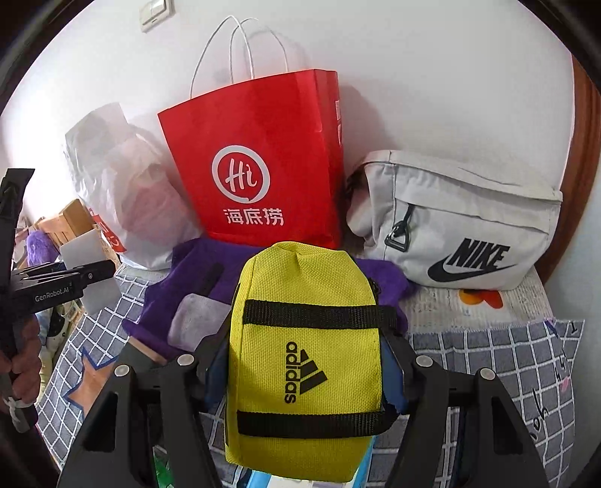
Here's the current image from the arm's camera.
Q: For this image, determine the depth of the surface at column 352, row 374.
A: ~0.084 m
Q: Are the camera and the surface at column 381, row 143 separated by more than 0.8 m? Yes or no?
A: no
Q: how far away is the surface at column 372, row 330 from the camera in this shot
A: ~0.094 m
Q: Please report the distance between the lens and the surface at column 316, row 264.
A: ~0.107 m
